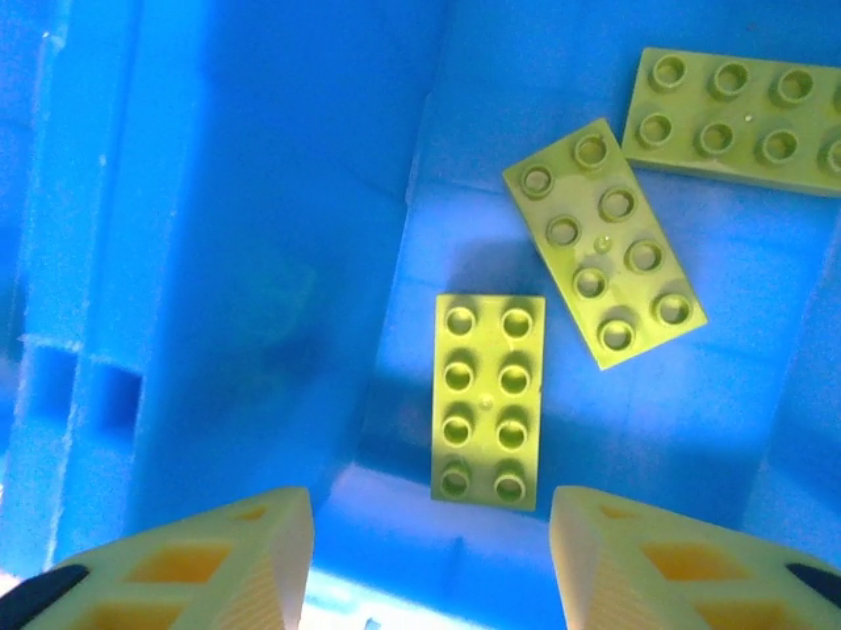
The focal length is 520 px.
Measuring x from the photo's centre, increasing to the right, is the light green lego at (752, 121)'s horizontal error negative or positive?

positive

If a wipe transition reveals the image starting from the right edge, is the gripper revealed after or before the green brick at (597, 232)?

after

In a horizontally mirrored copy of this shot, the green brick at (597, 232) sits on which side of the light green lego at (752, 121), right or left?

right

